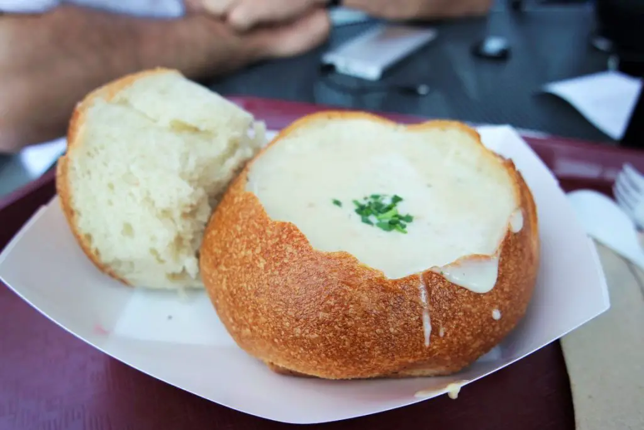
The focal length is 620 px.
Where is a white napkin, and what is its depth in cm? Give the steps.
Location: (601, 99)
Edges: (546, 84), (634, 108)
Apparent size = sqrt((634 - 546)**2 + (108 - 84)**2) = 91 px
Actual size ~ 7.4 cm
Distance = focal length * actual size / apparent size = 620 * 7.4 / 91 = 50.4 cm
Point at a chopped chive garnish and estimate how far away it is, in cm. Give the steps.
Location: (380, 212)
Edges: (333, 198), (410, 221)
Apparent size = sqrt((410 - 333)**2 + (221 - 198)**2) = 80 px
Actual size ~ 3.8 cm
Distance = focal length * actual size / apparent size = 620 * 3.8 / 80 = 29.4 cm
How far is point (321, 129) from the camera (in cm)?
34.8
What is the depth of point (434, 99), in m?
0.53
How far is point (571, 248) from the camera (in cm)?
31.5
